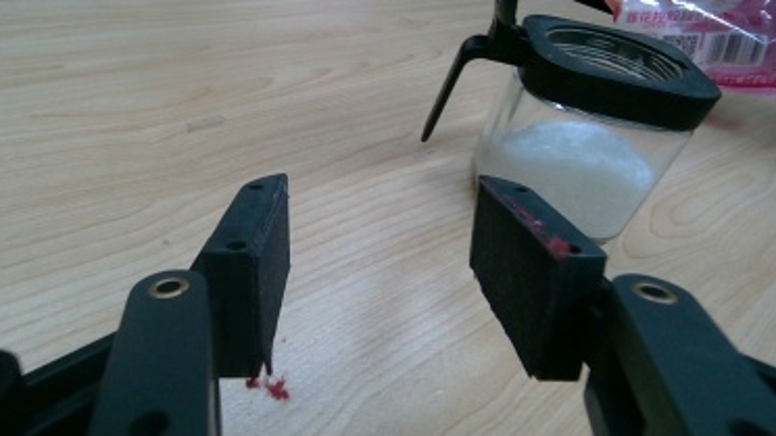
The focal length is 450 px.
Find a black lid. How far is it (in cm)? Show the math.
Pixel: (605, 71)
Edge pixels: (529, 56), (719, 95)
Size in pixels = sqrt((719 - 529)**2 + (95 - 56)**2) = 194 px
True size ~ 7.1 cm
Distance from the camera = focal length * true size / size in pixels = 450 * 7.1 / 194 = 16.5 cm
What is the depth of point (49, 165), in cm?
21.2
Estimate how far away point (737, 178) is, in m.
0.290
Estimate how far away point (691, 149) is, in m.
0.313
